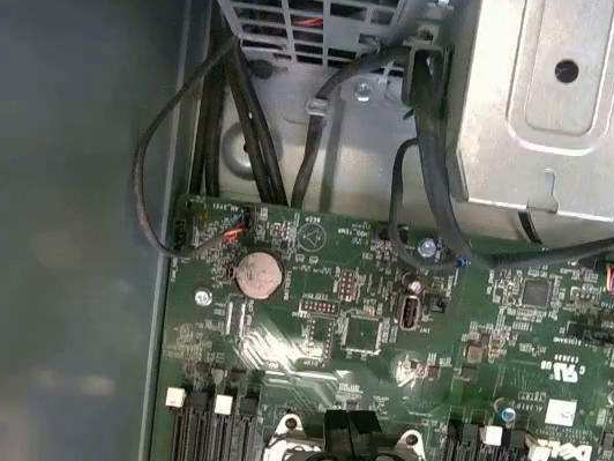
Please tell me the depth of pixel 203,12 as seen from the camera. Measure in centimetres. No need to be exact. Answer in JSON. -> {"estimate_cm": 21}
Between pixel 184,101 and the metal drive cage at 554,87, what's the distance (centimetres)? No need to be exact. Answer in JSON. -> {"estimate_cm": 15}
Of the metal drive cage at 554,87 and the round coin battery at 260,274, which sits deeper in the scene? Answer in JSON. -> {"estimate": "round coin battery"}
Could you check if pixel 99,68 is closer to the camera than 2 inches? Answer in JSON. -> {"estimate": false}
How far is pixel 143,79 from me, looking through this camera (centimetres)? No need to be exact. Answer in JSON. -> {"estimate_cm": 16}
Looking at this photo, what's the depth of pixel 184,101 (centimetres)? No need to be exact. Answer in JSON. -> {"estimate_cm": 20}
